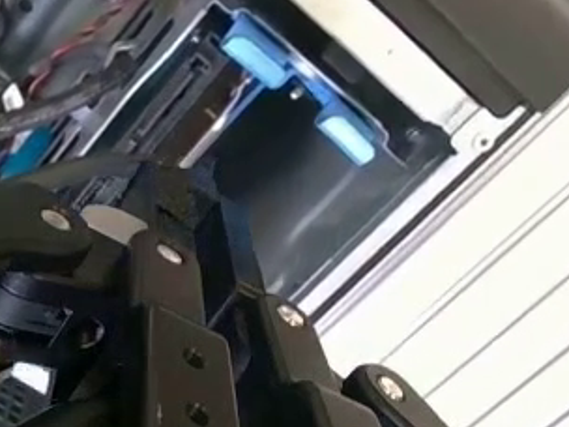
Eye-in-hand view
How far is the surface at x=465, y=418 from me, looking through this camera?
17.8 inches
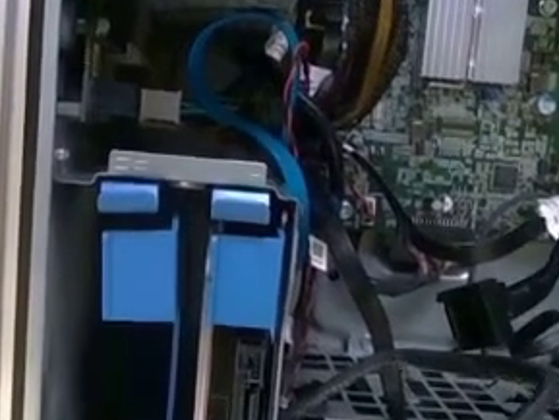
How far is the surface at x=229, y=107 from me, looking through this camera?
10.8 inches
